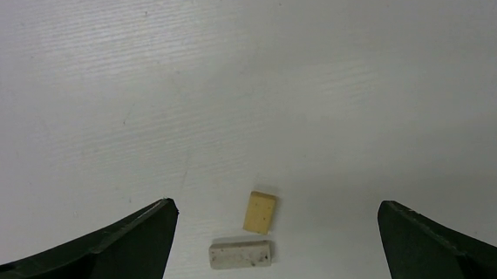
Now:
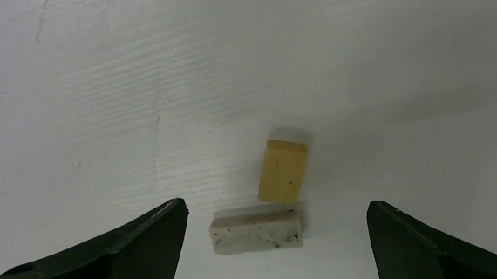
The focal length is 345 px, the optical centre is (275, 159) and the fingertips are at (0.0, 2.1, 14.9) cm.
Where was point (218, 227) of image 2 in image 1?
[214, 248]
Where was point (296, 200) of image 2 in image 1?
[268, 233]
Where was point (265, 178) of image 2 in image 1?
[248, 215]
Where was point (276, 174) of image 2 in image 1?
[255, 213]
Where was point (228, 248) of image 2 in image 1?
[220, 264]
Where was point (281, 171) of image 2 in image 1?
[258, 210]
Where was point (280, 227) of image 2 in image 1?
[256, 250]
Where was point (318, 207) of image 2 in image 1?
[284, 240]
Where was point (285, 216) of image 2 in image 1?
[260, 243]
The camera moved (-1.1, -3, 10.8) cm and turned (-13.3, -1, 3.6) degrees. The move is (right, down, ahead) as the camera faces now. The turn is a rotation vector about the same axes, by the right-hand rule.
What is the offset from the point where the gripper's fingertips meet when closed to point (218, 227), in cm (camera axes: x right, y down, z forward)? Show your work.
Match in image 1: (214, 248)
Lens distortion: small
Without the rotation = (214, 248) rotated by (13.3, 1, -3.6) degrees = (225, 169)
Disparity in y = 169 - 227 = -58 px
Pixels from centre = 169 - 159 = 10 px
Depth = (focal length · move down - pixels from centre · move ahead) / disparity = (345 · (-3) - 10 · 10.8) / (-58) = (-1035 - 108) / (-58) = -1143 / (-58) = 19.7 cm
Right of the camera = (x - centre x) · depth / focal length = (218 - 275) · 19.7 / 345 = -3.3 cm
Down from the camera = (y - centre y) · depth / focal length = (227 - 159) · 19.7 / 345 = 3.9 cm
Offset = (right, down, depth) - fingertips = (-3.3, 3.9, 19.7) - (0.0, 2.1, 14.9) = (-3.3, 1.8, 4.8) cm
If I closed now, would that point be between the fingertips? no
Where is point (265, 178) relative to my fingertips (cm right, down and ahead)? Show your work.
Match in image 1: (248, 215)
Lens distortion: small
Without the rotation = (248, 215) rotated by (13.3, 1, -3.6) degrees = (255, 136)
Disparity in y = 136 - 178 = -42 px
Pixels from centre = 136 - 159 = -23 px
Depth = (focal length · move down - pixels from centre · move ahead) / disparity = (345 · (-3) - (-23) · 10.8) / (-42) = (-1035 - (-248.4)) / (-42) = -786.6 / (-42) = 18.7 cm
Right of the camera = (x - centre x) · depth / focal length = (265 - 275) · 18.7 / 345 = -0.5 cm
Down from the camera = (y - centre y) · depth / focal length = (178 - 159) · 18.7 / 345 = 1.0 cm
Offset = (right, down, depth) - fingertips = (-0.5, 1.0, 18.7) - (0.0, 2.1, 14.9) = (-0.5, -1.1, 3.8) cm
If I closed now, would that point be between the fingertips? no
